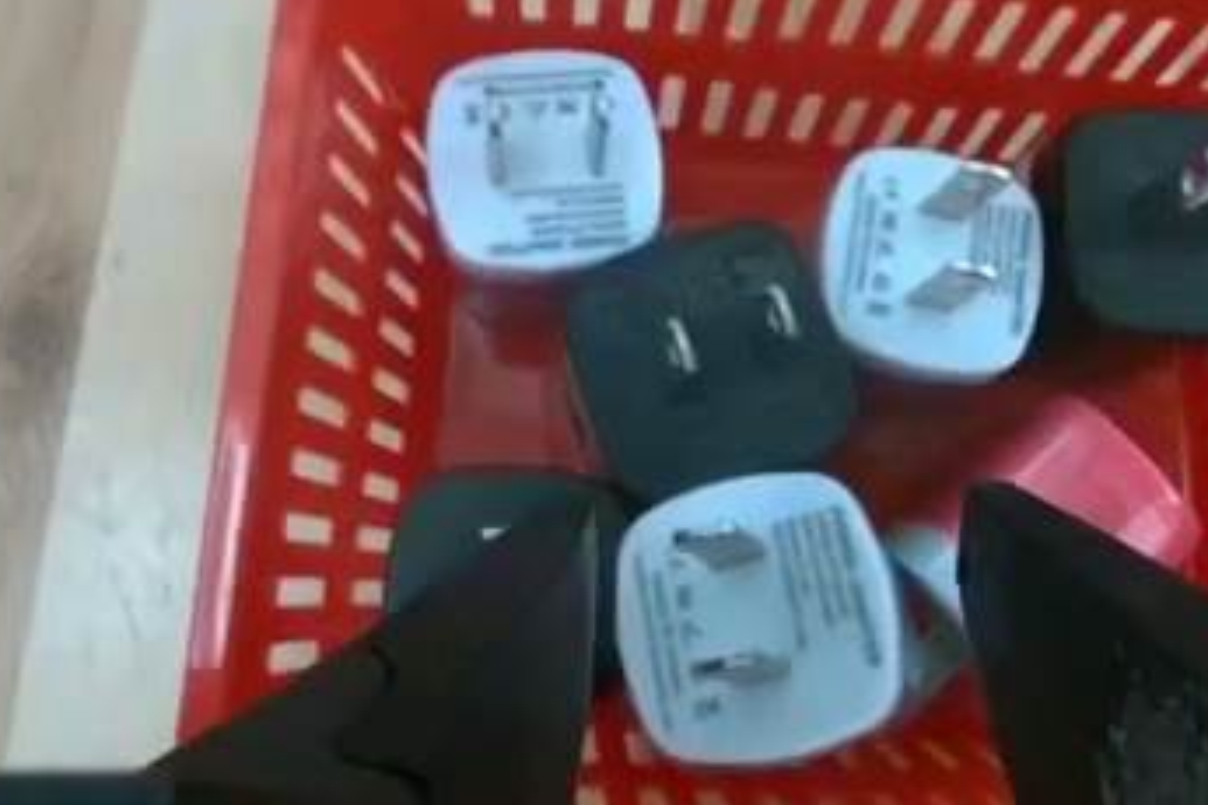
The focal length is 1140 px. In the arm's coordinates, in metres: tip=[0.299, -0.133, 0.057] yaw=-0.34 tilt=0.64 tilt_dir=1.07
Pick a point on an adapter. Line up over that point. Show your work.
Adapter: at (716, 390)
Where the gripper would land: (754, 548)
Error right in the picture ≈ -0.003 m
Error up in the picture ≈ 0.019 m
Picture right, in the arm's axes = (cos(yaw), sin(yaw)) = (cos(-0.34), sin(-0.34)) = (0.943, -0.333)
Picture up, in the arm's axes = (-sin(yaw), cos(yaw)) = (0.333, 0.943)
Move = error right × picture right + error up × picture up = -0.003 × (0.943, -0.333) + 0.019 × (0.333, 0.943) = (0.003, 0.019) m
Goal = tip + move = (0.299, -0.133) + (0.003, 0.019) = (0.302, -0.114) m
Length of the move = √(0.003² + 0.019²) = 0.019 m
Lined up to begin with (within 0.02 m)? 0.019 < 0.02, so yes
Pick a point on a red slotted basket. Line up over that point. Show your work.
Red slotted basket: at (831, 22)
Where the gripper would land: (754, 548)
Error right in the picture ≈ 0.011 m
Error up in the picture ≈ 0.067 m
Picture right, in the arm's axes = (cos(yaw), sin(yaw)) = (cos(-0.34), sin(-0.34)) = (0.943, -0.333)
Picture up, in the arm's axes = (-sin(yaw), cos(yaw)) = (0.333, 0.943)
Move = error right × picture right + error up × picture up = 0.011 × (0.943, -0.333) + 0.067 × (0.333, 0.943) = (0.033, 0.060) m
Goal = tip + move = (0.299, -0.133) + (0.033, 0.060) = (0.332, -0.073) m
Length of the move = √(0.033² + 0.060²) = 0.068 m
Lined up to begin with (within 0.02 m)? 0.068 ≥ 0.02, so no
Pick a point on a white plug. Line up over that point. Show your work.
White plug: at (544, 113)
Where the gripper would land: (754, 548)
Error right in the picture ≈ -0.025 m
Error up in the picture ≈ 0.055 m
Picture right, in the arm's axes = (cos(yaw), sin(yaw)) = (cos(-0.34), sin(-0.34)) = (0.943, -0.333)
Picture up, in the arm's axes = (-sin(yaw), cos(yaw)) = (0.333, 0.943)
Move = error right × picture right + error up × picture up = -0.025 × (0.943, -0.333) + 0.055 × (0.333, 0.943) = (-0.005, 0.060) m
Goal = tip + move = (0.299, -0.133) + (-0.005, 0.060) = (0.294, -0.073) m
Length of the move = √((-0.005)² + 0.060²) = 0.060 m
Lined up to begin with (within 0.02 m)? 0.060 ≥ 0.02, so no
